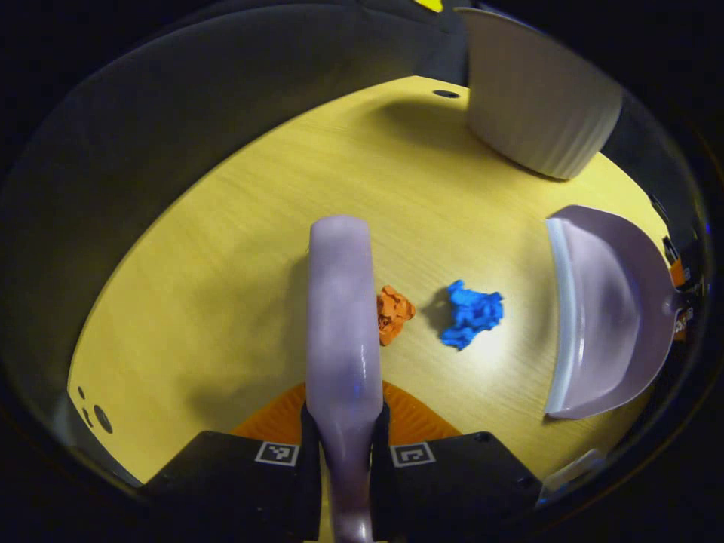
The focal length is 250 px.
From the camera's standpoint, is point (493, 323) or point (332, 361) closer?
point (332, 361)

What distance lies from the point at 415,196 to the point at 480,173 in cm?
9.3

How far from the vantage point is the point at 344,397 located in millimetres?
96

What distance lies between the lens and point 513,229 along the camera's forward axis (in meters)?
0.194

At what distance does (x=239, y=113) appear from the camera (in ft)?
0.738

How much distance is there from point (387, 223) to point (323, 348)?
0.439ft

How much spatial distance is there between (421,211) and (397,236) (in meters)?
0.039

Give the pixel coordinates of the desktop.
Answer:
(222,249)

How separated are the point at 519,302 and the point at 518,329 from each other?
0.99 inches

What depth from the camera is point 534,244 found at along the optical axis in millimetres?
188

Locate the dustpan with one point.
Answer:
(602,313)

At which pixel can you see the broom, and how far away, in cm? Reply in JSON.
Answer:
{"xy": [342, 324], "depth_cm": 11.6}

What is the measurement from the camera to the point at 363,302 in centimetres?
12.5

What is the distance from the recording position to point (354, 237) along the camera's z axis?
0.467 feet

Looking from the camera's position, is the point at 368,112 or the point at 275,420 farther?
the point at 368,112

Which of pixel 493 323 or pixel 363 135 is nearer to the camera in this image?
pixel 493 323

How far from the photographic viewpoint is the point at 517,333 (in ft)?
0.524

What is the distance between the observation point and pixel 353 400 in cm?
9.6

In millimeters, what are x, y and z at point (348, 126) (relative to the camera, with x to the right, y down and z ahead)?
(-13, -218, 265)

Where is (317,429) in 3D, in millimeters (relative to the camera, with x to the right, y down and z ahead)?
(-19, 86, 91)
